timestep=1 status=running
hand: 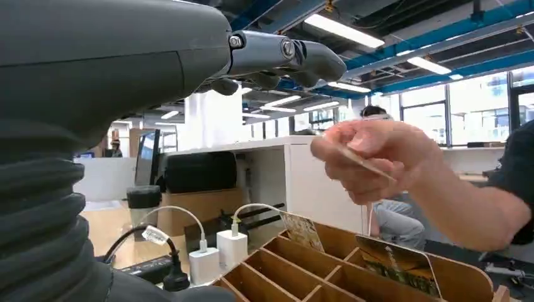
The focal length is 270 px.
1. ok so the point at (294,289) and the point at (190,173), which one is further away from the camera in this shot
My answer is the point at (190,173).
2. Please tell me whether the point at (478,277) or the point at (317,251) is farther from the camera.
The point at (317,251) lies farther out.
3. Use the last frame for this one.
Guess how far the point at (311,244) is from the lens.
That's 26.2 centimeters.
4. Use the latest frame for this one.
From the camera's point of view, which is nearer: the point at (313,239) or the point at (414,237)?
The point at (313,239), it seems.
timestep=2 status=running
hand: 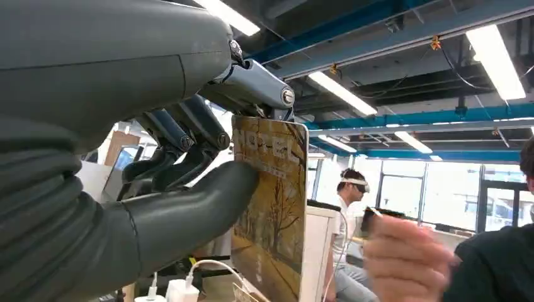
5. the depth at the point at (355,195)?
193.0 centimeters, roughly.
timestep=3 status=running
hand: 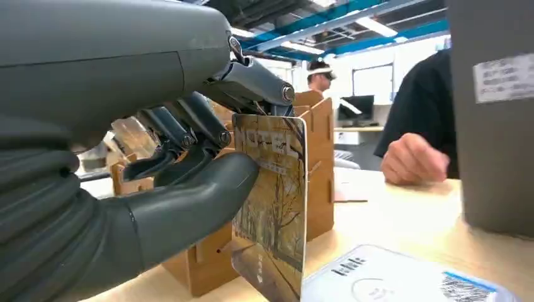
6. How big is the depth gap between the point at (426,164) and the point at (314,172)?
My estimate is 15.6 centimeters.
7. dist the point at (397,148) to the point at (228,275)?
Straight line: 34.9 centimeters.
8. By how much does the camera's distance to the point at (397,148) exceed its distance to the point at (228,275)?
About 23.2 centimeters further away.
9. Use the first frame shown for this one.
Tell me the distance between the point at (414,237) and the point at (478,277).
~160.0 centimeters
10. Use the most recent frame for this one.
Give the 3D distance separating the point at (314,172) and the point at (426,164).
Around 25.1 centimeters, point to point.
